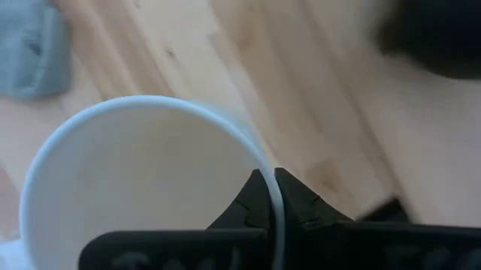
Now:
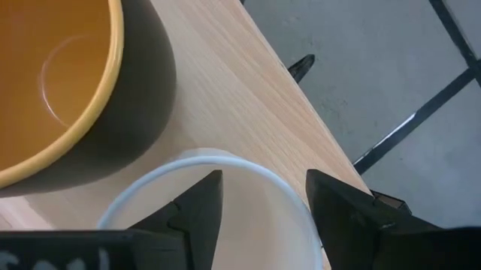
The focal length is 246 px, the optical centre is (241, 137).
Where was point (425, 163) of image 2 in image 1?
out of view
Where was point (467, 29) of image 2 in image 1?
out of view
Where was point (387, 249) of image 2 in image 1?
on the gripper
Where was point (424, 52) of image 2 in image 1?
out of view
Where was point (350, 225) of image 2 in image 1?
on the gripper
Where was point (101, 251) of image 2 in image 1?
on the gripper
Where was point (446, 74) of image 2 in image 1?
out of view
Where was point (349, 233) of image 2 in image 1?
on the gripper
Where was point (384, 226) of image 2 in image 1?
on the gripper
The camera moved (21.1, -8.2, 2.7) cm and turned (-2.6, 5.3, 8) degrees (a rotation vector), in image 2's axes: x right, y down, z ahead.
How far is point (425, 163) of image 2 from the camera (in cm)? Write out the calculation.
Same point in image 1: out of view, so can't triangulate
Depth ≈ 128.9 cm
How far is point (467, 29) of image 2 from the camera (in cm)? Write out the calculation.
Same point in image 1: out of view, so can't triangulate
Depth ≈ 131.3 cm
